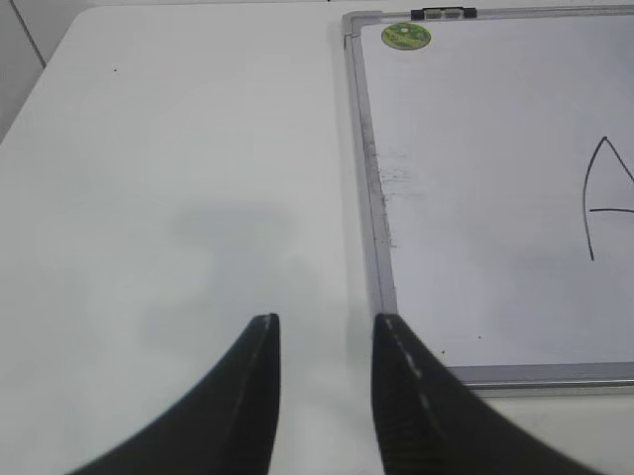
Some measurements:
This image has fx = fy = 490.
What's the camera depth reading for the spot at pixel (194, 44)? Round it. 57 centimetres.
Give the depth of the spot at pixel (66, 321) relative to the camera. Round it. 35 centimetres.
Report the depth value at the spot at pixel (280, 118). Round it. 48 centimetres.
